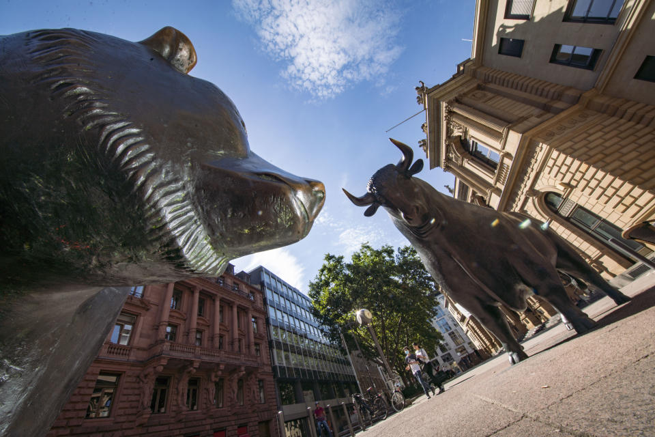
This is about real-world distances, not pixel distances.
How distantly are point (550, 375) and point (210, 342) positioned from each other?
71.0 feet

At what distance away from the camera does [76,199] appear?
60cm

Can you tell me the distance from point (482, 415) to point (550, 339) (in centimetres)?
329

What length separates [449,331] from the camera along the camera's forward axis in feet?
214

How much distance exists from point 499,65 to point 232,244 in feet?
58.5

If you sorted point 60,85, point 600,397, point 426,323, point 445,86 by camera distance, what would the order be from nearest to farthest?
point 60,85
point 600,397
point 445,86
point 426,323

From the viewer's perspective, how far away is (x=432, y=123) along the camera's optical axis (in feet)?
58.1

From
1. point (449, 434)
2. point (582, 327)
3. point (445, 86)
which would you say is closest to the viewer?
point (449, 434)

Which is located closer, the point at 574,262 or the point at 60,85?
the point at 60,85

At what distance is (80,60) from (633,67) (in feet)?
46.7

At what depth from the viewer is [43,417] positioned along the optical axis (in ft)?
3.47

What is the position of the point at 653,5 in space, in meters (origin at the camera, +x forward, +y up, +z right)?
(7.40, 6.00, 9.21)

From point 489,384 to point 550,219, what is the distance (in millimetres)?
12535

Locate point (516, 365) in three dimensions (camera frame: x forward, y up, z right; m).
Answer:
(2.33, -1.31, 1.68)

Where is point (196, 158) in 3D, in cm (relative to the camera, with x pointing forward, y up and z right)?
(68, 16, -34)

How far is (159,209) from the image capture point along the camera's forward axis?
0.62 m

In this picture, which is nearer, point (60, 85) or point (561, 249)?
point (60, 85)

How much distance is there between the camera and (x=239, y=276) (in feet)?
93.7

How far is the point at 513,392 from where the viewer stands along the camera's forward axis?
4.67ft

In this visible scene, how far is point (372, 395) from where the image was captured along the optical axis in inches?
500

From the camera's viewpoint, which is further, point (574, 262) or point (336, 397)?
point (336, 397)

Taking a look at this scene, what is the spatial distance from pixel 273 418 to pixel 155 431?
10425 mm

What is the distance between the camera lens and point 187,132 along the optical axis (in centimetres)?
70
